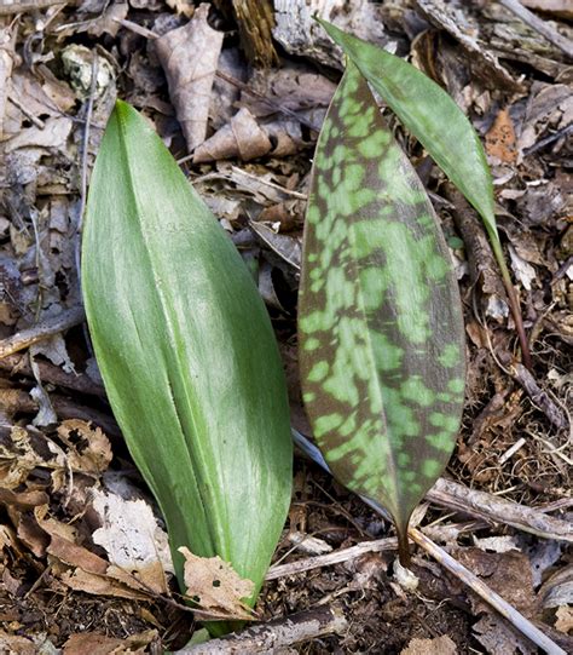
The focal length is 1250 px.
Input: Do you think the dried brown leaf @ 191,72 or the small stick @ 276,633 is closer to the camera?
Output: small stick
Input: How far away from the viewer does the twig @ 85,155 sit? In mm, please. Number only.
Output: 331
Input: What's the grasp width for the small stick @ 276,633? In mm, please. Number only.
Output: 6
